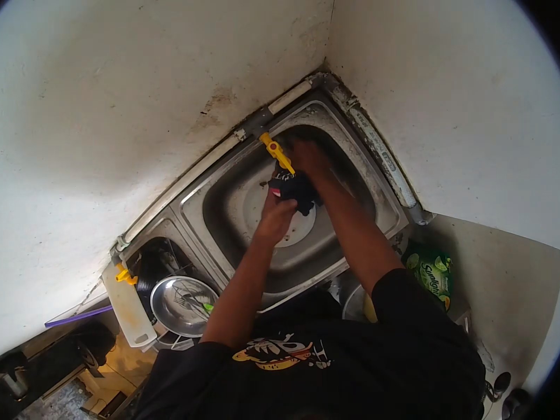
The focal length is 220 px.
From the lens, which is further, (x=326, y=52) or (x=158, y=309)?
(x=158, y=309)

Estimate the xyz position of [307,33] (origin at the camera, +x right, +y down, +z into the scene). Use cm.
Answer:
(5.0, -27.0, 24.5)

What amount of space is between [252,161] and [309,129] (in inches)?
7.95

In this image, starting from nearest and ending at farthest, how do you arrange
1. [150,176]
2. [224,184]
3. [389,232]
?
[150,176] < [389,232] < [224,184]

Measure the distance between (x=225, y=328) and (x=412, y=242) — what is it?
0.585 m

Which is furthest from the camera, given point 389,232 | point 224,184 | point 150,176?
point 224,184

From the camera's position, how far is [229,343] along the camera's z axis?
0.321 m

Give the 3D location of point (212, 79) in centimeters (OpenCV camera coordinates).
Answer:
(-8.4, -17.2, 23.5)

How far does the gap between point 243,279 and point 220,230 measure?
24.0cm

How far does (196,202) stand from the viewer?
535 mm

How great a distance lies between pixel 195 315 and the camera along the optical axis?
58.4 centimetres

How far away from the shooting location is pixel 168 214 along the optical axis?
0.540 m

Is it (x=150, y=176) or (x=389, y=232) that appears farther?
(x=389, y=232)

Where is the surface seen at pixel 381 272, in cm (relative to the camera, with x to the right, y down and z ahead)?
(16.7, 10.0, 31.3)

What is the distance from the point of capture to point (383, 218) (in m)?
0.505

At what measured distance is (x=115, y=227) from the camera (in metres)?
0.401

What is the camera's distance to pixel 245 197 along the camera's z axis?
2.145 ft

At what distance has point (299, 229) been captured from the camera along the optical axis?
25.92 inches

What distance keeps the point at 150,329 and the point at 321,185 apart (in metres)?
0.616

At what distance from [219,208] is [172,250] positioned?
0.741 feet

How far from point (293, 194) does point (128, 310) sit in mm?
627

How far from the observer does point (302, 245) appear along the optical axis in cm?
67.1
